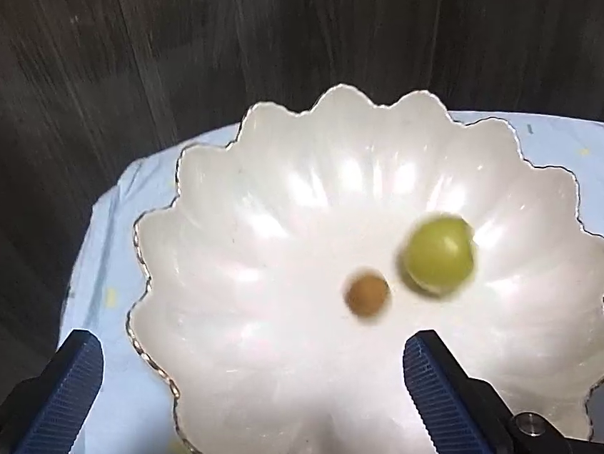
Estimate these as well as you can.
[request] Which half of the photo, left or right, would you crop off to get rid of the green fruit at column 438, row 262?
[reply] right
[request] Relative to the green fruit at column 438, row 262, is steering to the right a move toward or away from it?
[reply] toward
